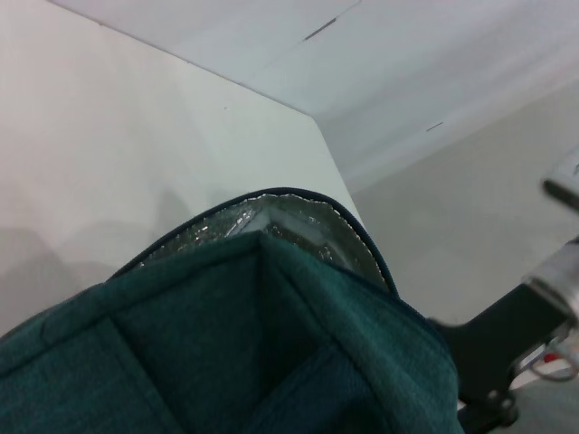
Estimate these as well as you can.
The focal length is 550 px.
From this vantage point, how far off is pixel 321,120? A rough figure will do. Answer: Roughly 96 centimeters.
Camera-to-pixel 118,210 range? A rough figure will do. Answer: Roughly 41 centimeters.
delta depth pixel 552,61 vs pixel 281,99? A rough figure will do. Answer: Roughly 37 centimeters.
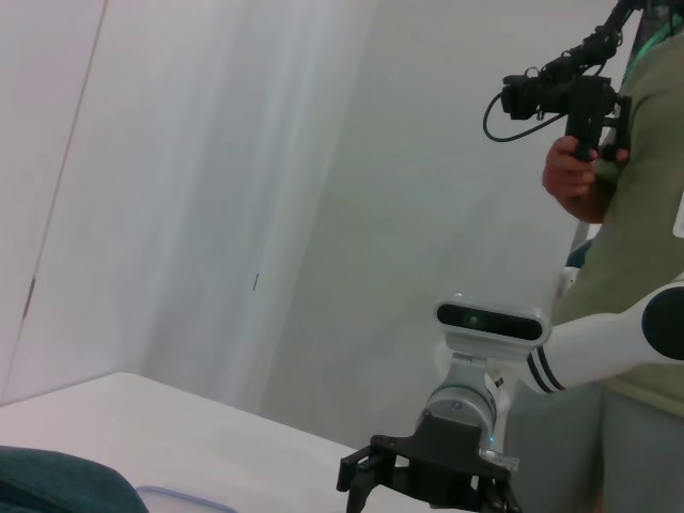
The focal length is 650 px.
From this vantage point, how far off is pixel 370,58? A rough figure will do. Answer: Roughly 168 centimeters.
Camera-to-pixel 680,175 range? A rough figure will do. Answer: Roughly 84 centimeters.
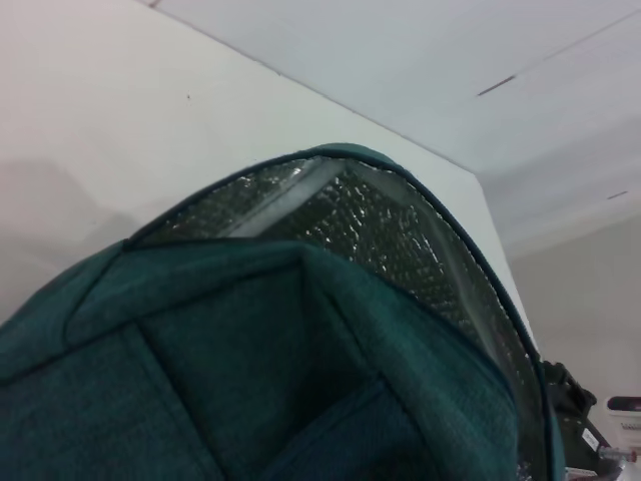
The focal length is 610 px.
From this vantage point, how far off is pixel 608,205? A rough figure will do. Answer: Roughly 132 centimeters.
Camera-to-pixel 222,52 range? A rough figure will do. Answer: Roughly 50 centimeters.
